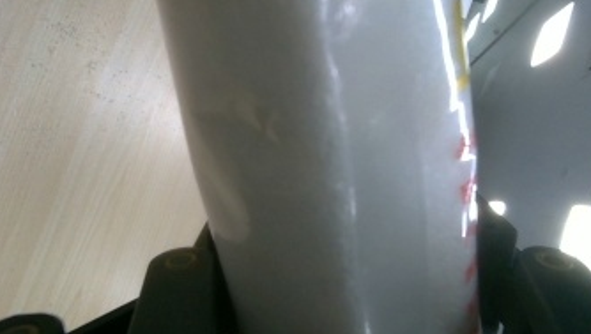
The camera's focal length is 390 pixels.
Give the 3D distance separating point (579, 209) and point (521, 46). In m, please.
=> About 1.165 meters.
how far behind point (391, 287), depth-wise, is point (579, 209), in m?
=> About 2.044 meters.
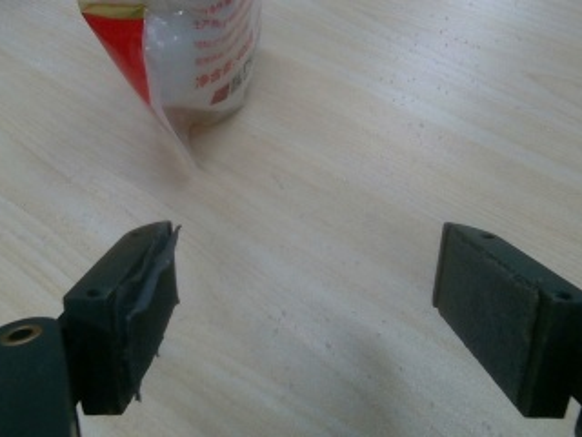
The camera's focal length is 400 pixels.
Give the 3D distance separating point (471, 59) and point (93, 259). In m, please.
=> About 0.208 meters.
how far behind point (93, 259), depth-wise, is point (499, 75), in m?
=> About 0.067 meters.
